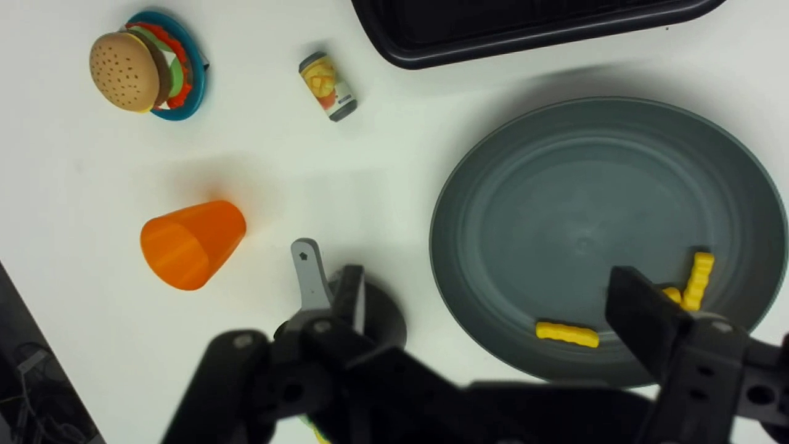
The small can at 327,85: how wide, in m? Answer: 0.026m
Along its longest axis, how long is the small can at 327,85, in m? Answer: 0.055m
Which one is more distant from the lens: the orange cup at 201,233 or the black tray at 426,32? Answer: the orange cup
